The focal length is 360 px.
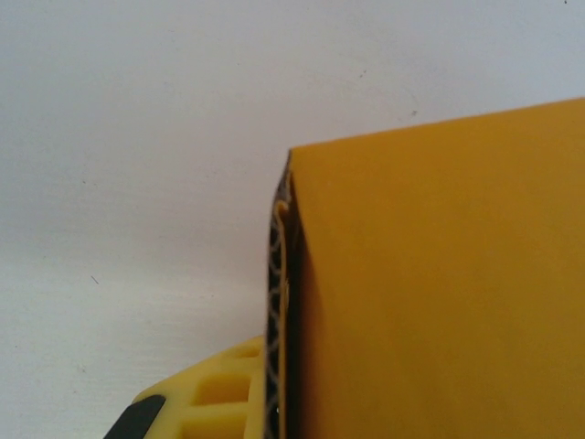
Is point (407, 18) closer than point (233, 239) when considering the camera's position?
No

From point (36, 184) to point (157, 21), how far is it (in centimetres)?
9.5

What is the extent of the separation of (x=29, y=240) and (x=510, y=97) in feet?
0.940

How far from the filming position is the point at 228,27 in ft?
0.604

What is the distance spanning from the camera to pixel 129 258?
160mm

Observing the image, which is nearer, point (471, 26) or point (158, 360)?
point (158, 360)

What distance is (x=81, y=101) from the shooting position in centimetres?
16.0

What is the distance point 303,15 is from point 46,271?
18.1 cm

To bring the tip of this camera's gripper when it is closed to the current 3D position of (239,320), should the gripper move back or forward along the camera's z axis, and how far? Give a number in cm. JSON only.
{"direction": "forward", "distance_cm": 7.9}

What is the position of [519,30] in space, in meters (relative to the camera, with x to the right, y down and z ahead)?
(0.159, -0.130, 0.245)

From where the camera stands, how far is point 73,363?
15.0 cm

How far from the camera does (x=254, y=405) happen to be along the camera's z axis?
6.1 cm

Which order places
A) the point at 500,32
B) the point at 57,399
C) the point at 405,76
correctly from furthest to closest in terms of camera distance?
the point at 500,32, the point at 405,76, the point at 57,399

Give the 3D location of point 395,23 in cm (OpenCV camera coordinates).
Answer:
(6.4, -11.8, 21.5)

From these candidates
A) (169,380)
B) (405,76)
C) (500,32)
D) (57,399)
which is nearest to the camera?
(169,380)

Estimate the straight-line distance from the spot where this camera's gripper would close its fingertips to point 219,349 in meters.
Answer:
0.087

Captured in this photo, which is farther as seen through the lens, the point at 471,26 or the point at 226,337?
the point at 471,26

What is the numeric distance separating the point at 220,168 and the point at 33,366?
0.115 meters

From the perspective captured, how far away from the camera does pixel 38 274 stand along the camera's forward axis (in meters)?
0.149

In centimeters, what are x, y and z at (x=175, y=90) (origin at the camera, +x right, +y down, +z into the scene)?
(-5.5, -6.3, 17.3)

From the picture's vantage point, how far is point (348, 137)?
19.9 cm

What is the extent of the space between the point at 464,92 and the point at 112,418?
0.855ft

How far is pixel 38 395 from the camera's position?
0.145 m

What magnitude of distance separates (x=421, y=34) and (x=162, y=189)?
0.181m

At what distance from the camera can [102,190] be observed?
0.524ft

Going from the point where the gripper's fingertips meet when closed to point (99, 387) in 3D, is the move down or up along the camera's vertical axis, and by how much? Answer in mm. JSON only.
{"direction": "down", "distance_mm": 37}

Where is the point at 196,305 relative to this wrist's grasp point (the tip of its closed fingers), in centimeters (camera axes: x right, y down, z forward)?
(-4.5, 0.5, 7.4)
